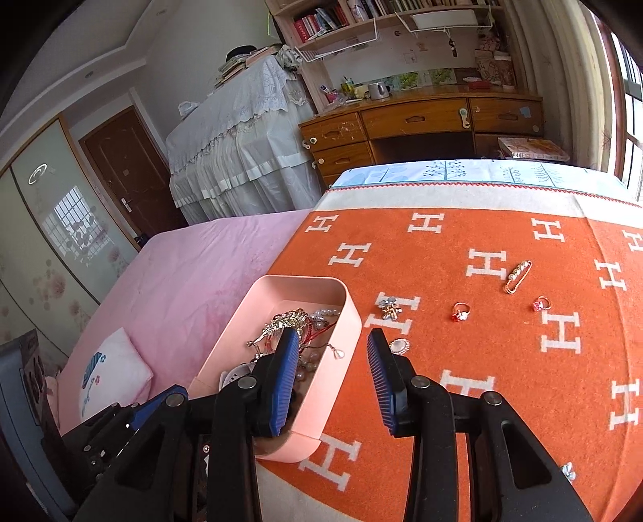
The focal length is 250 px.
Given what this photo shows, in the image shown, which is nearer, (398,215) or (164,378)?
(398,215)

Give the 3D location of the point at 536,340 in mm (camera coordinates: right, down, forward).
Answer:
(179, 56, 156)

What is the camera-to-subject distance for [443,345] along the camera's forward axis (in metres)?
0.20

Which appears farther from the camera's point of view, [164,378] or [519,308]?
[164,378]

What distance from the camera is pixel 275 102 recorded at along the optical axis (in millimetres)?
1103

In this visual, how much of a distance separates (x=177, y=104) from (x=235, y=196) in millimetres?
1512

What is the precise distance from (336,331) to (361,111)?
110.9 cm

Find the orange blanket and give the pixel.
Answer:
(502,361)

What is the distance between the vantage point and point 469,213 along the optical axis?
0.973ft

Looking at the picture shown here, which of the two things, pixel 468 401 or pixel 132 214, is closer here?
pixel 468 401

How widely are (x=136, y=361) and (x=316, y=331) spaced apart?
0.56 metres

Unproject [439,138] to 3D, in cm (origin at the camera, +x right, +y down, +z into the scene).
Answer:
(49.4, -63.7, 93.4)

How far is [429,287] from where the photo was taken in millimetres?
244

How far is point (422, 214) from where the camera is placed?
13.05 inches

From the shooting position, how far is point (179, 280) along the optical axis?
80.5cm

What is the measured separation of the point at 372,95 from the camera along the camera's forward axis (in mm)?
983

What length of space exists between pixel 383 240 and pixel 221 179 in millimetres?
1525

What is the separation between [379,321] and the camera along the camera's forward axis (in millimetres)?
240
